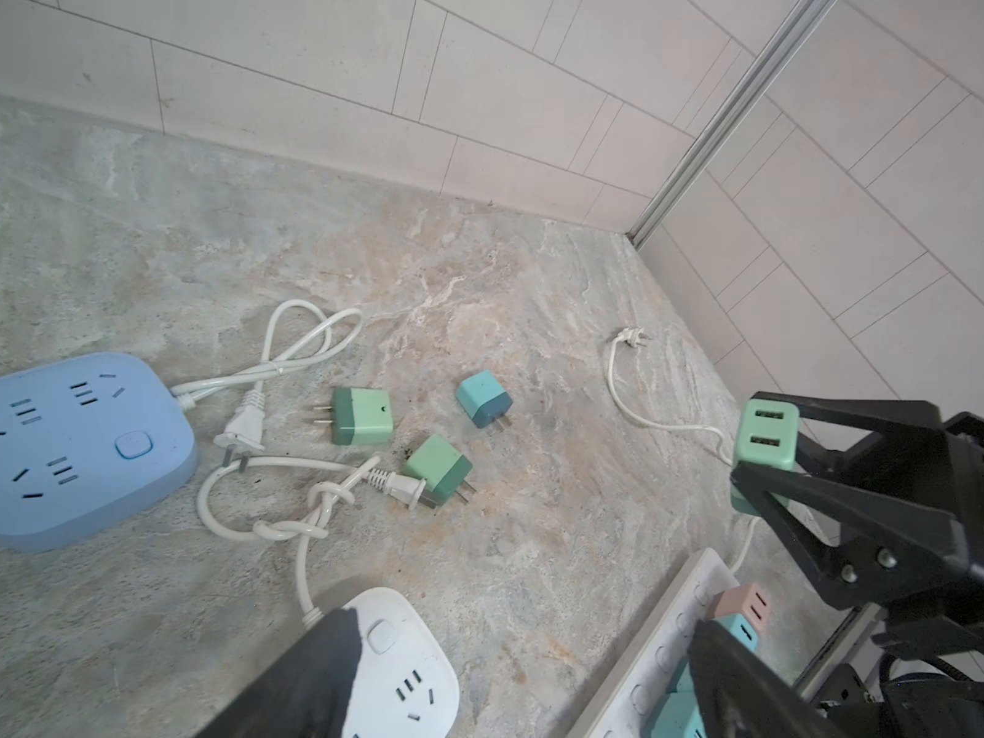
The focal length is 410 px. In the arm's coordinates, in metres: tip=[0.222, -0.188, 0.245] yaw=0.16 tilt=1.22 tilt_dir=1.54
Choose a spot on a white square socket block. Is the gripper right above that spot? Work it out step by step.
White square socket block: at (401, 665)
Where the gripper would land: (340, 722)
Error right in the image ~ 0.025 m
Error up in the image ~ 0.026 m
Image right, in the arm's axes = (cos(yaw), sin(yaw)) = (cos(0.16), sin(0.16)) = (0.987, 0.159)
Image up, in the arm's axes = (-sin(yaw), cos(yaw)) = (-0.159, 0.987)
Move = error right * image right + error up * image up = 0.025 * (0.987, 0.159) + 0.026 * (-0.159, 0.987) = (0.021, 0.030) m
Target = tip + move = (0.222, -0.188) + (0.021, 0.030) = (0.243, -0.158) m
Distance to move = sqrt(0.021**2 + 0.030**2) = 0.037 m
Lined up (within 0.02 m)? 0.037 >= 0.02, so no
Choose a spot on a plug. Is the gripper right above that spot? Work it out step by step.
Plug: at (766, 433)
Where the gripper would land: (340, 722)
Error right in the image ~ 0.139 m
Error up in the image ~ 0.096 m
Image right, in the arm's axes = (cos(yaw), sin(yaw)) = (cos(0.16), sin(0.16)) = (0.987, 0.159)
Image up, in the arm's axes = (-sin(yaw), cos(yaw)) = (-0.159, 0.987)
Move = error right * image right + error up * image up = 0.139 * (0.987, 0.159) + 0.096 * (-0.159, 0.987) = (0.122, 0.117) m
Target = tip + move = (0.222, -0.188) + (0.122, 0.117) = (0.344, -0.071) m
Distance to move = sqrt(0.122**2 + 0.117**2) = 0.169 m
Lined up (within 0.02 m)? 0.169 >= 0.02, so no
